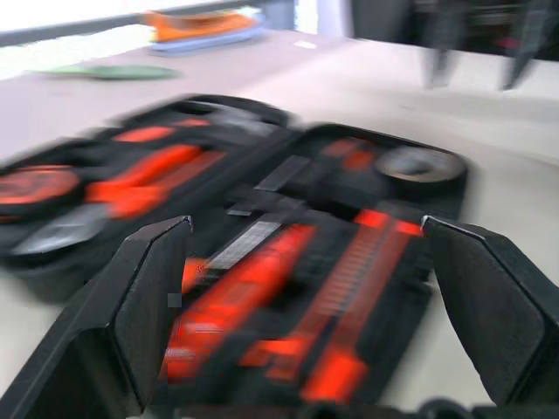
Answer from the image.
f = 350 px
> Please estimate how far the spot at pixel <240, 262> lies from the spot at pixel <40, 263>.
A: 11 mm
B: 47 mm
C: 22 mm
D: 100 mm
D
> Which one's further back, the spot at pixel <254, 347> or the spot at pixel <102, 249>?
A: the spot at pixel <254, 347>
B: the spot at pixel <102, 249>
B
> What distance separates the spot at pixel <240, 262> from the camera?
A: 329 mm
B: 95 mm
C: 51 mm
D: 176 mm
D
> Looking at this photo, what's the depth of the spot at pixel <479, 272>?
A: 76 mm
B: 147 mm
A
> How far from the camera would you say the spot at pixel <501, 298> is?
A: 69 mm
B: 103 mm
A
